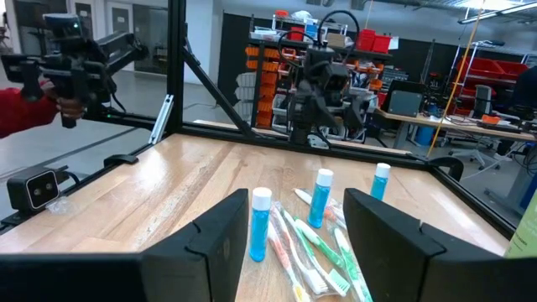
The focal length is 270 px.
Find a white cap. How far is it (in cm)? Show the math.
Position in the image: (262, 195)
Edge pixels: (260, 210), (262, 187)
Size in pixels = √((262 − 260)² + (210 − 187)²) = 23 px
Actual size ≈ 2.7 cm
Depth = focal length × actual size ÷ size in pixels = 270 × 2.7 ÷ 23 = 31.7 cm
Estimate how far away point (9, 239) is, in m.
0.32
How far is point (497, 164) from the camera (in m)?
3.55
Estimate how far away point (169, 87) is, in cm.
73.1
